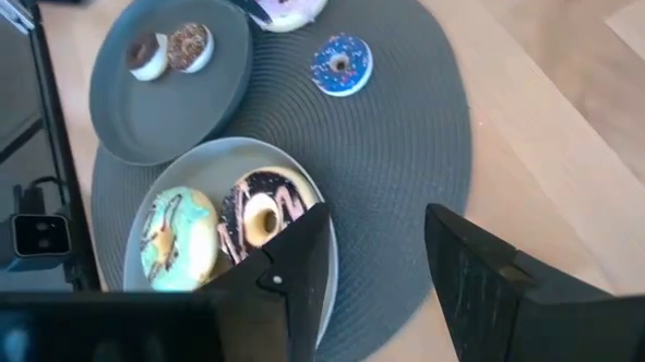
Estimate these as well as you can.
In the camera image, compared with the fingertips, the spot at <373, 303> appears lower.
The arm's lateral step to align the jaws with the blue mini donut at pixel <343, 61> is 0.016m to the left.
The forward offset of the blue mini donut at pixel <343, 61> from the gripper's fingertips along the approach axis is 0.193m.
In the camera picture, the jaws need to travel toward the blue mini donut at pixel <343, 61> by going up.
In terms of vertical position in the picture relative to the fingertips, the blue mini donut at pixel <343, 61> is further up.
